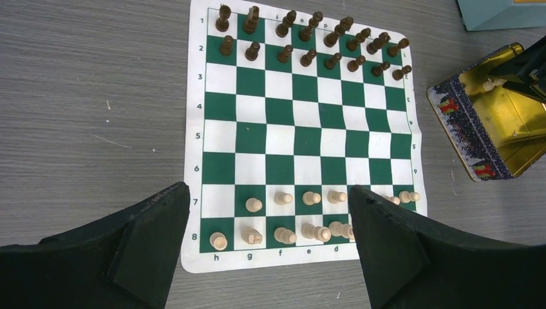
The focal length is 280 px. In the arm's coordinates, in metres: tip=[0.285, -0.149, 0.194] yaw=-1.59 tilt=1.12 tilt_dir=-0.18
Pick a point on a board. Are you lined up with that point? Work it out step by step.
Board: pixel (312, 140)
Where the gripper would land if it went straight down: (220, 205)
Offset right in the picture ≈ 0.113 m
Offset up in the picture ≈ 0.083 m
Picture right, in the arm's axes = (cos(yaw), sin(yaw)) = (cos(-1.59), sin(-1.59)) = (-0.019, -1.000)
Picture up, in the arm's axes = (-sin(yaw), cos(yaw)) = (1.000, -0.019)
Move = offset right × picture right + offset up × picture up = 0.113 × (-0.019, -1.000) + 0.083 × (1.000, -0.019) = (0.081, -0.115) m
New position = tip + move = (0.285, -0.149) + (0.081, -0.115) = (0.366, -0.264) m
Length of the move = √(0.081² + (-0.115)²) = 0.141 m
Lined up (within 0.02 m)? 0.141 ≥ 0.02, so no
